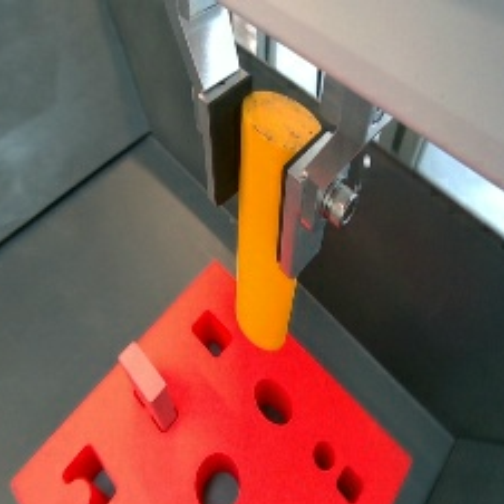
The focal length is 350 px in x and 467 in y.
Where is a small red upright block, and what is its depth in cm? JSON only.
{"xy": [152, 386], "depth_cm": 25.5}
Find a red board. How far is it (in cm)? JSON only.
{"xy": [179, 480], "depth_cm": 27.6}
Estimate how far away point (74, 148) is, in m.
0.476
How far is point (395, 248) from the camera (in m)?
0.319
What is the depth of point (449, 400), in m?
0.329
